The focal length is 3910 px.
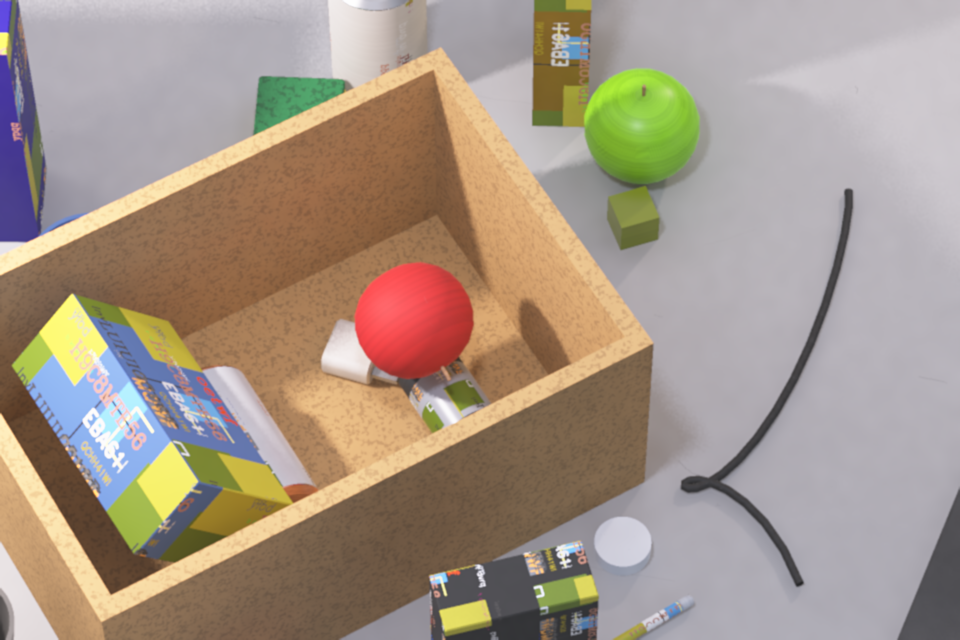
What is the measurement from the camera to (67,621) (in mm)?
2410

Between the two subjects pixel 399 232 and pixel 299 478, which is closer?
pixel 299 478

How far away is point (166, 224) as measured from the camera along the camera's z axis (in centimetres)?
247.8

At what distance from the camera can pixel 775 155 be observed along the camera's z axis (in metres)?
2.676

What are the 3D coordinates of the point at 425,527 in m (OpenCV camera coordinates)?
(-0.034, 0.128, 2.421)

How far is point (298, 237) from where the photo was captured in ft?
8.447

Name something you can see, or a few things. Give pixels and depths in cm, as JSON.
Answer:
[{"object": "charger", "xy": [350, 357], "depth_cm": 256.3}]

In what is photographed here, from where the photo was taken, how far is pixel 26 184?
257.9 centimetres

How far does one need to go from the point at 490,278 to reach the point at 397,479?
0.282 metres

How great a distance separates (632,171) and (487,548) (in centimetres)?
29.5

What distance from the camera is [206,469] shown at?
7.747 feet

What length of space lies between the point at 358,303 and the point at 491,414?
0.171 meters

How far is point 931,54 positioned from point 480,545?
1.683 ft

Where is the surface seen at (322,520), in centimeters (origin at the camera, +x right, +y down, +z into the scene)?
(-9.4, 12.0, 234.2)

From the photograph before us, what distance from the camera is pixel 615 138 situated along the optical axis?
2612 millimetres

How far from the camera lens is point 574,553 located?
2.290m

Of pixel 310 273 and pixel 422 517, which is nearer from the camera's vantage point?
pixel 422 517
